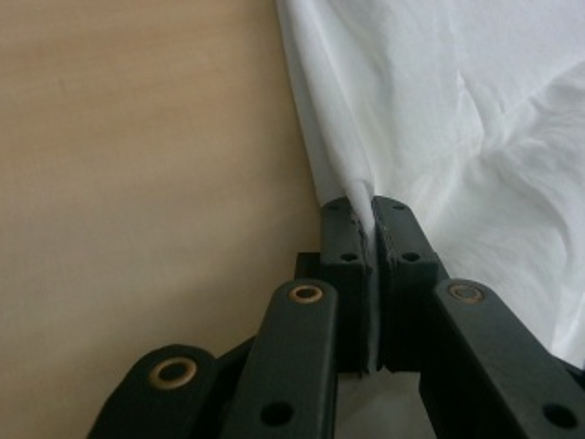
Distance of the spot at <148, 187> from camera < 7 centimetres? No.
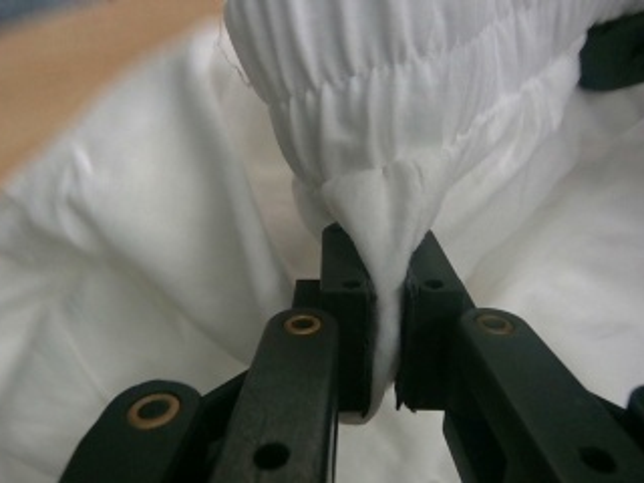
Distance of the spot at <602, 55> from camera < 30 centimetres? Yes.
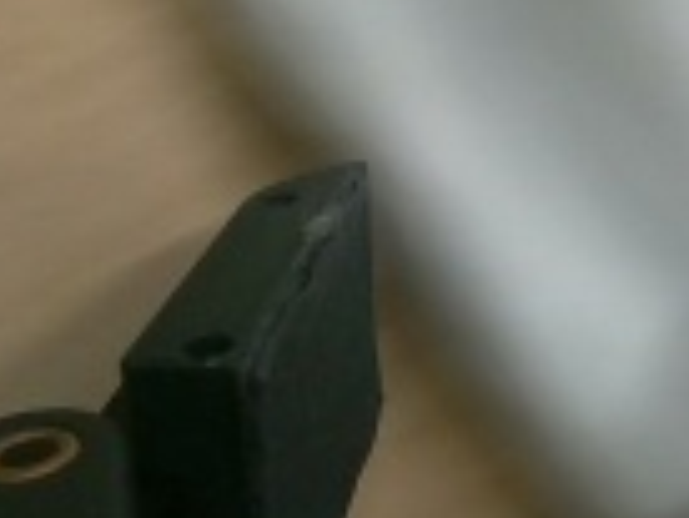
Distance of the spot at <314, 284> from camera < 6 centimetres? No.
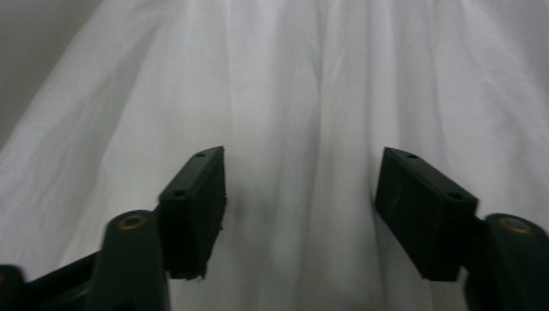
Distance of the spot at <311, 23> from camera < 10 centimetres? No.
